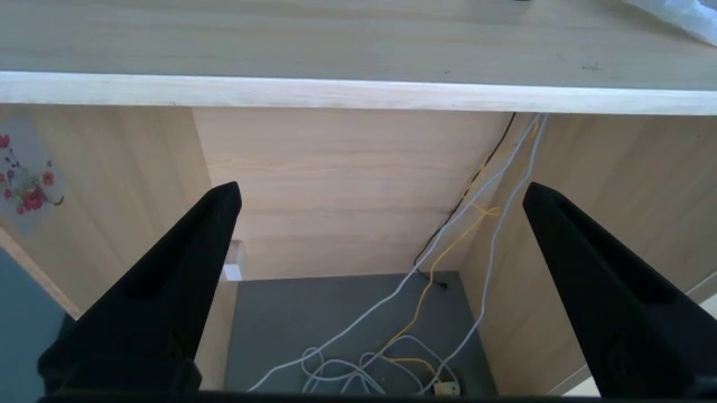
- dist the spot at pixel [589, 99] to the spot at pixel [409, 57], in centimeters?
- 10.2 centimeters
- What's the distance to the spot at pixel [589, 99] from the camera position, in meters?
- 0.198 meters
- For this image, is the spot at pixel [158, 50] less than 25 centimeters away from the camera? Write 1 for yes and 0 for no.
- 1
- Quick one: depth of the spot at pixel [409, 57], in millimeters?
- 199 millimeters
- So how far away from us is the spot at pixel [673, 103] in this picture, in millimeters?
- 207 millimeters
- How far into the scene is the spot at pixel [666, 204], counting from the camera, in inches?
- 22.7 inches
